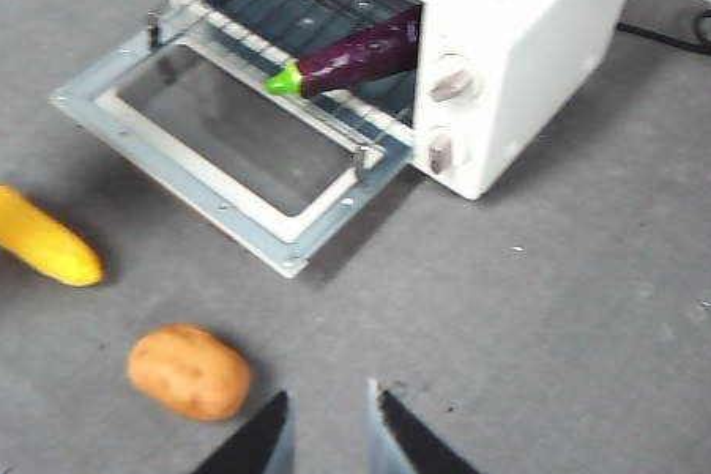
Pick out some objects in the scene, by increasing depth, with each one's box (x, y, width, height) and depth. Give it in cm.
orange potato: [128, 323, 123, 97], 49.7 cm
purple eggplant: [265, 6, 156, 92], 55.9 cm

